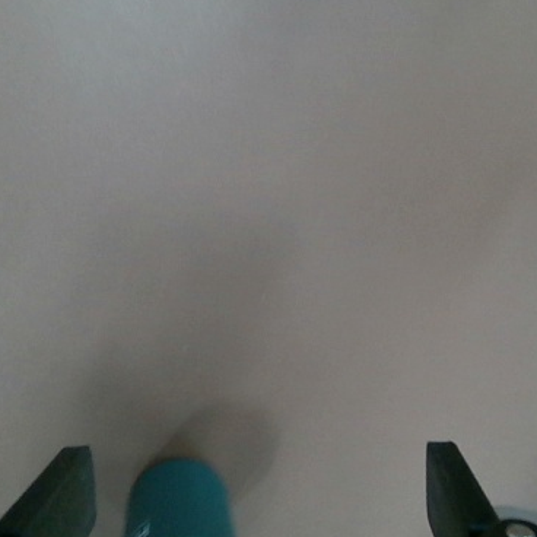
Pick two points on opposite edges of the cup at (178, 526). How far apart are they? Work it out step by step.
Actual span: about 7.0 cm
Opposite edges: (124, 526), (234, 526)
Span in pixels = 234 - 124 = 110 px
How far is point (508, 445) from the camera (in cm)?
49.5
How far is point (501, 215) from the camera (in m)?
0.45
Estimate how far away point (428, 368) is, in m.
0.46
